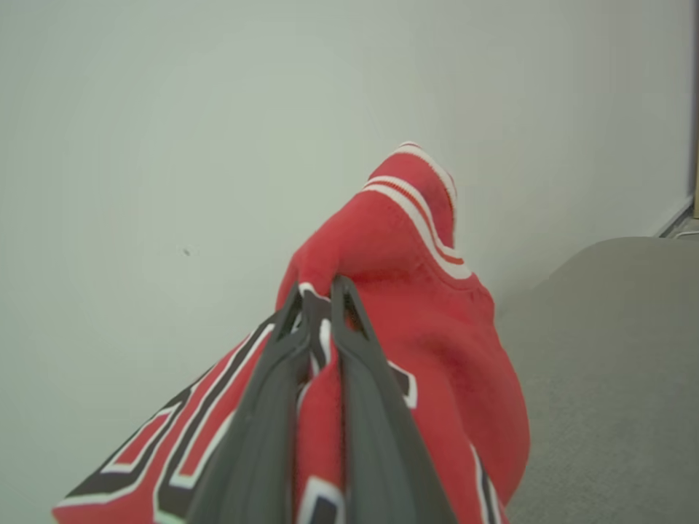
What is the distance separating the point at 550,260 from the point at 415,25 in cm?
51.5

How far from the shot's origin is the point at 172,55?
345 mm

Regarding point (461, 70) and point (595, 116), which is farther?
point (595, 116)

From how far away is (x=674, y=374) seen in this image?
1.203 feet

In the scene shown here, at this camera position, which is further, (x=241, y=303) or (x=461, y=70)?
(x=461, y=70)

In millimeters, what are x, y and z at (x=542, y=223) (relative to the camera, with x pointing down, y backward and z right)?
(-76, -717, 368)

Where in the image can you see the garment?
(432,328)

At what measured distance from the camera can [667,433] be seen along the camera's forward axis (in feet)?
1.03

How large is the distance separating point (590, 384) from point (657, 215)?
869mm

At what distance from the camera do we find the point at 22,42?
0.27 metres

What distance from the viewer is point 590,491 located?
28.6 cm

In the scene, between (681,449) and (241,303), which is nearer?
(681,449)

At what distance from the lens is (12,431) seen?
30.6 cm

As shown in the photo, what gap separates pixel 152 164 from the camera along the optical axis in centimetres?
34.8

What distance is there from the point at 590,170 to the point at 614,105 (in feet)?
0.56

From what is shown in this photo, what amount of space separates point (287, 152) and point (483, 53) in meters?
0.39

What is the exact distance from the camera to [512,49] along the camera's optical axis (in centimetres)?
62.0

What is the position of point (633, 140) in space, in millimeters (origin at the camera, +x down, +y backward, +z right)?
(-283, -860, 657)
